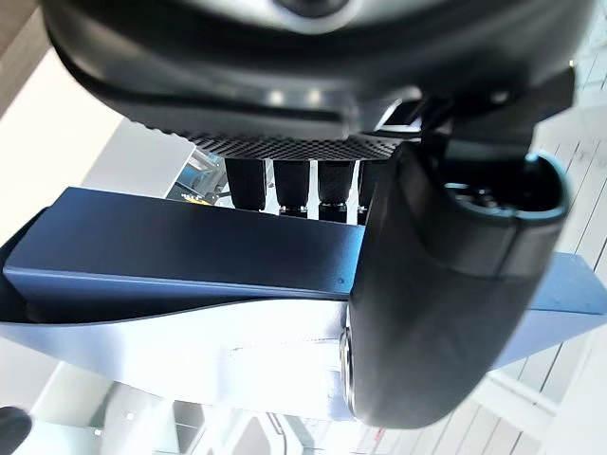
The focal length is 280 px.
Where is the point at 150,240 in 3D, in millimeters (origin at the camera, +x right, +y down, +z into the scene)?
(-56, 0, 95)

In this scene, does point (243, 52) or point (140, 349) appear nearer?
point (243, 52)

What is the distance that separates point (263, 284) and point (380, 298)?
0.137 ft

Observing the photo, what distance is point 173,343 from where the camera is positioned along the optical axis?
10.8 centimetres

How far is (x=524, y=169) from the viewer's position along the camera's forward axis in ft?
0.163

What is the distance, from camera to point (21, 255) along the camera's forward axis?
0.085 metres

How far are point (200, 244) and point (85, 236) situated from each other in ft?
0.119

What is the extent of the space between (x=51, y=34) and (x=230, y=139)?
36mm

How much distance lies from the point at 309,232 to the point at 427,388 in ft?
0.194

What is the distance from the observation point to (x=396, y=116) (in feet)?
0.217

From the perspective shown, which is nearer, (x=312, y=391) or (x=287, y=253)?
(x=287, y=253)

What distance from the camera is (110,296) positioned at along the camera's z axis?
9.2 cm

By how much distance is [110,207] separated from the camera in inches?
3.88

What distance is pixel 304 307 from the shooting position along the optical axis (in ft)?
0.303

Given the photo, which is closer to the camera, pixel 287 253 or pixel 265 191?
pixel 287 253

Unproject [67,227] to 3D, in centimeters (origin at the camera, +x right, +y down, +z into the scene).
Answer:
(-8.2, -0.5, 9.3)

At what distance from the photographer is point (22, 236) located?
0.293 feet

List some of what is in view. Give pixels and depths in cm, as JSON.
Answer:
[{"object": "folder", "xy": [190, 266], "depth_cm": 9.1}]
